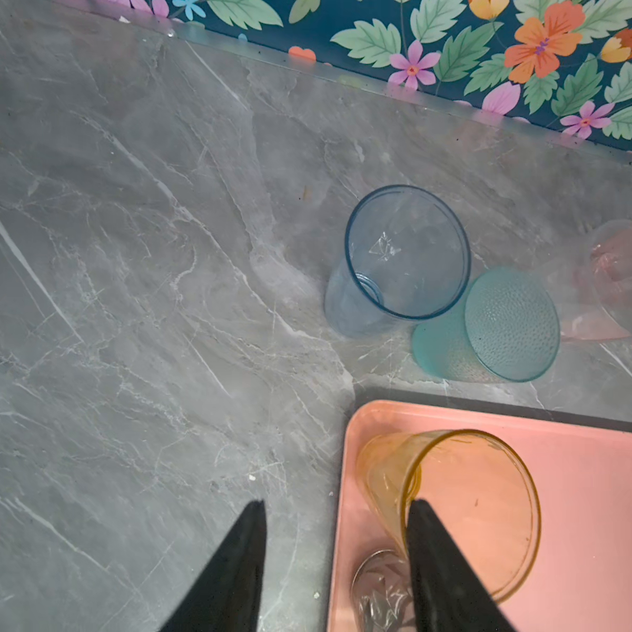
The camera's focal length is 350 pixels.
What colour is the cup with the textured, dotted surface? The textured cup is teal.
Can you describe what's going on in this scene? Several see-through cups in different colours stand on a grey marble-patterned surface, with an amber one on a pink tray. A dark floral-patterned strip runs along the top, and two dark gripper fingers reach in from the bottom.
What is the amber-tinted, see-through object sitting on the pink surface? A clear amber cup
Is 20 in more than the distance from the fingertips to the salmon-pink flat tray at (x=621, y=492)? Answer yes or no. yes
